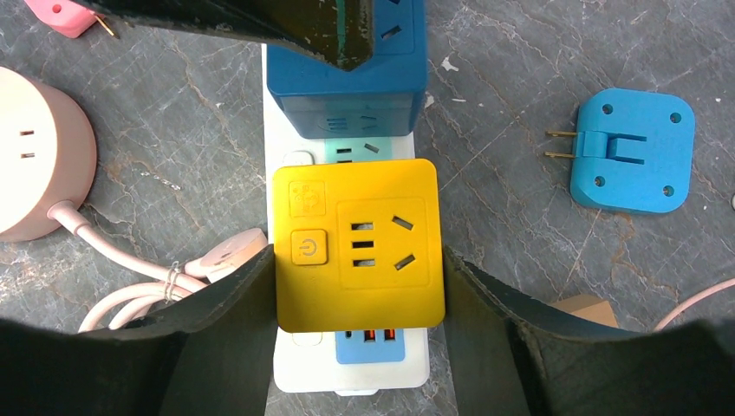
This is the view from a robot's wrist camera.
Which is safer from a crop that removes the top part of the photo, the yellow cube adapter at <355, 210> or the blue adapter at <634, 136>?
the yellow cube adapter
Viewing this image upside down (turned, not mirrored), which side of the yellow cube adapter at <355, 210> is the blue adapter at <634, 136> on, left or right?
left
Moving straight from the camera at a steady speed, which of the yellow cube adapter at <355, 210> or the blue adapter at <634, 136> would be reached later?
the blue adapter
If a person described the yellow cube adapter at <355, 210> as being to the left of the blue adapter at <634, 136> here, did they get it right?
yes
If a robot cleared objects in order of distance from the camera, farthest first, would the blue adapter at <634, 136> be cleared before the yellow cube adapter at <355, 210>?
yes
